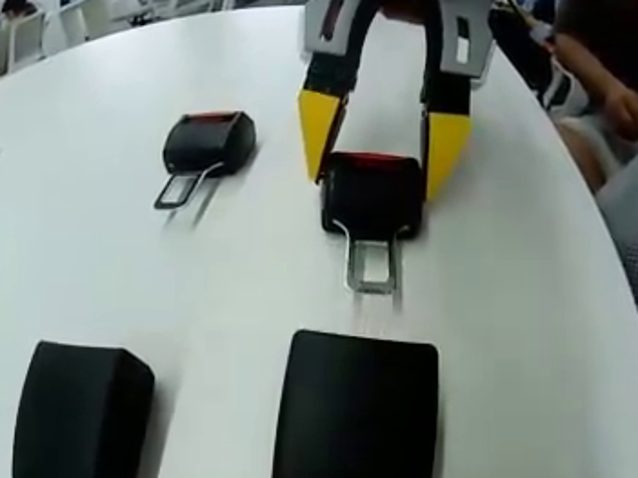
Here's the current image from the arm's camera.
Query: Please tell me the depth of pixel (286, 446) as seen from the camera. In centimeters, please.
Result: About 10.5 centimeters.
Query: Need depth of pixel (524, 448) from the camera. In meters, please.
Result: Roughly 0.121 meters.
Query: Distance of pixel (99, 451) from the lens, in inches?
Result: It's about 4.0 inches away.
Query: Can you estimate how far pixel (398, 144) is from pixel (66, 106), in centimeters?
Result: Looks like 37.9 centimeters.
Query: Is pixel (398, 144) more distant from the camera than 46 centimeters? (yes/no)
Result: No
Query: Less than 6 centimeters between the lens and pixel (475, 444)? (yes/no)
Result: No
